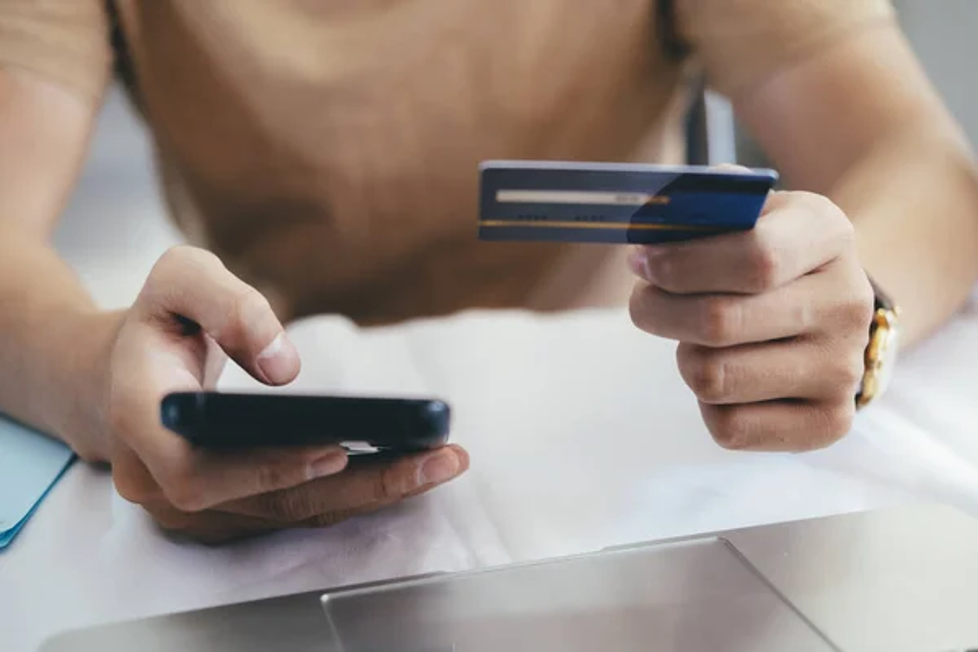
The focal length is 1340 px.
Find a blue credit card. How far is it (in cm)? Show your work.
Pixel: (616, 201)
Edges: (480, 204), (766, 198)
Size in pixels = sqrt((766 - 480)**2 + (204 - 198)**2) = 286 px
Physical size ~ 8.4 cm
Depth = focal length * physical size / size in pixels = 1340 * 8.4 / 286 = 39.4 cm
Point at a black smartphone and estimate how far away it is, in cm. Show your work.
Pixel: (307, 421)
Edges: (160, 414), (447, 424)
Size in pixels = sqrt((447 - 160)**2 + (424 - 414)**2) = 287 px
Physical size ~ 8.2 cm
Depth = focal length * physical size / size in pixels = 1340 * 8.2 / 287 = 38.3 cm
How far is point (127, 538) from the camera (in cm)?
46.3
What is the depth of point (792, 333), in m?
0.473
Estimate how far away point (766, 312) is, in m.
0.462
